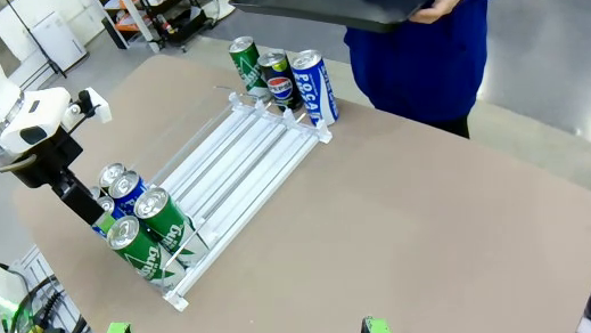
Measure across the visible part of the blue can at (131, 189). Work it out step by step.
Physical size ≈ 5.3 cm
Edge pixels: (116, 205), (142, 179)
Apparent size = √((142 − 116)² + (205 − 179)²) = 37 px
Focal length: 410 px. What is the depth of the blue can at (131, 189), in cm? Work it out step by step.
Distance = focal length × physical size ÷ apparent size = 410 × 5.3 ÷ 37 = 58.7 cm
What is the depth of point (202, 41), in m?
3.04
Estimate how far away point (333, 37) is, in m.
2.47
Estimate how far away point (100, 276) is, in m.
0.69
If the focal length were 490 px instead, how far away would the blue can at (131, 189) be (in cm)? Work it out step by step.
Distance = focal length × physical size ÷ apparent size = 490 × 5.3 ÷ 37 = 70.2 cm
